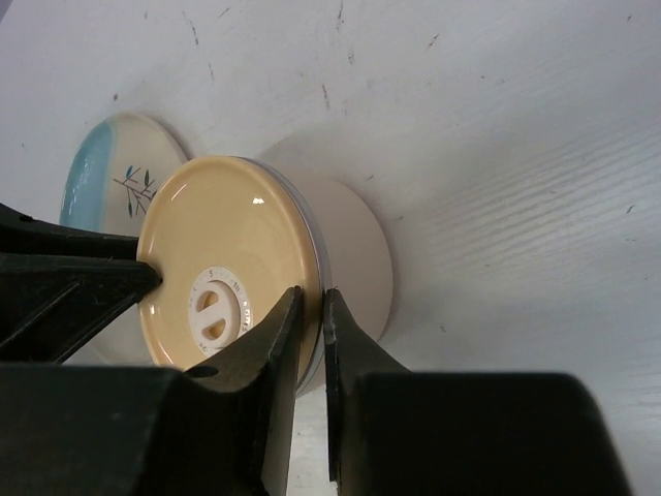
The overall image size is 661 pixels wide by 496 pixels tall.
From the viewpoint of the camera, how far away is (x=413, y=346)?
0.199 metres

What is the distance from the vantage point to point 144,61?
0.324m

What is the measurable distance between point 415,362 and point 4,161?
0.570 metres

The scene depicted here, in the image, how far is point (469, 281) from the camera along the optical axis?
7.19 inches

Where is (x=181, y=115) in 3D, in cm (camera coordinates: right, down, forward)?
(-11.1, -10.3, 29.8)

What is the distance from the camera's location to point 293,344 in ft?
0.380

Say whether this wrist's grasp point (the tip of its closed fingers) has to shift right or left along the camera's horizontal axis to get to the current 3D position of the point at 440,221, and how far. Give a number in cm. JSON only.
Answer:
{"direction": "right", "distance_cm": 5.8}

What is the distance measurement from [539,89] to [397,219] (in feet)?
0.270

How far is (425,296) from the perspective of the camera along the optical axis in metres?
0.195

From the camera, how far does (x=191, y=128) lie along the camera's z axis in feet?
0.960

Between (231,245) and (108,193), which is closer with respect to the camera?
(231,245)

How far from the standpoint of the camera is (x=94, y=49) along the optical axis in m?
0.369

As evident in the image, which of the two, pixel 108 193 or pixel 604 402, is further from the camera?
pixel 108 193

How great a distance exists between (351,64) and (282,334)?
169mm

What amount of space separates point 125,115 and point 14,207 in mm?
282

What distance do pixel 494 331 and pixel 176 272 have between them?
0.490 ft

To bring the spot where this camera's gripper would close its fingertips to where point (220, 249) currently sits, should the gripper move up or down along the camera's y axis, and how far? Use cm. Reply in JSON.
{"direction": "up", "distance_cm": 1.9}

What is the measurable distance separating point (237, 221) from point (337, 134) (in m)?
0.087

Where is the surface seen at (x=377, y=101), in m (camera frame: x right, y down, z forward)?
(0.024, -0.078, 0.207)

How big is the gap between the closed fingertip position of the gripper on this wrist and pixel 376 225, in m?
0.068

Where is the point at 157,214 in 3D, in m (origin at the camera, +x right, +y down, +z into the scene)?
(-0.084, -0.019, 0.196)

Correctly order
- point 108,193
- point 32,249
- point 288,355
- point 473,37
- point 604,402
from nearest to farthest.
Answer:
1. point 288,355
2. point 604,402
3. point 473,37
4. point 32,249
5. point 108,193

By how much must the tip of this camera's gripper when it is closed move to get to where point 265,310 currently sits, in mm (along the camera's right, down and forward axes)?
(-19, 6, 10)

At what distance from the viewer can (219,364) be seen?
0.260ft

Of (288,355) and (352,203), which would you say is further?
(352,203)

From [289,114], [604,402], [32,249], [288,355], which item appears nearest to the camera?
[288,355]

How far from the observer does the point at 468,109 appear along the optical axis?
7.14 inches
